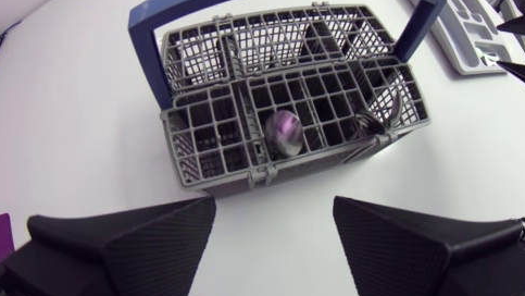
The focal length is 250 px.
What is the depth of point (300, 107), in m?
0.19
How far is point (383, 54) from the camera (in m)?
0.21
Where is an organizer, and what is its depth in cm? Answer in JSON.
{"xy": [471, 27], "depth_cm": 38.9}
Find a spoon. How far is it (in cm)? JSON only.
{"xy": [284, 131], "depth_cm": 15.2}
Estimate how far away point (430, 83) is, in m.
0.35
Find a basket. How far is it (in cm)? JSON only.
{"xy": [209, 135], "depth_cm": 18.2}
